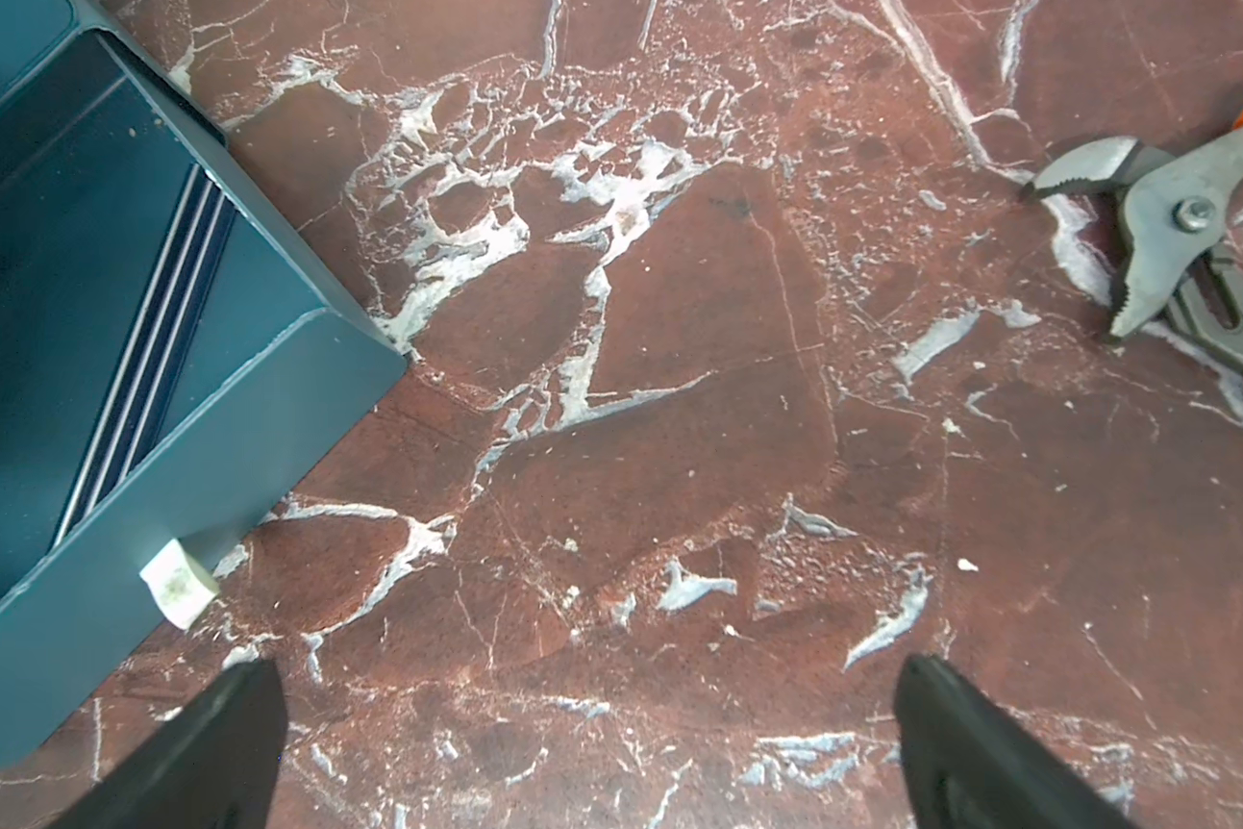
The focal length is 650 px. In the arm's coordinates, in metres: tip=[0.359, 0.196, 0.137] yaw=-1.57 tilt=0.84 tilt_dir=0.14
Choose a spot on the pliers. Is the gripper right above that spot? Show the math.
Pliers: pixel (1173, 194)
Going straight down, the gripper lands at: (646, 637)
Gap right in the image ≈ 0.176 m
Gap up in the image ≈ 0.126 m
Image right, in the arm's axes = (cos(yaw), sin(yaw)) = (cos(-1.57), sin(-1.57)) = (0.001, -1.000)
Image up, in the arm's axes = (-sin(yaw), cos(yaw)) = (1.000, 0.001)
Move = gap right × image right + gap up × image up = 0.176 × (0.001, -1.000) + 0.126 × (1.000, 0.001) = (0.126, -0.176) m
New position = tip + move = (0.359, 0.196) + (0.126, -0.176) = (0.485, 0.020) m
Length of the move = √(0.126² + (-0.176)²) = 0.216 m
Lined up (within 0.02 m)? 0.216 ≥ 0.02, so no
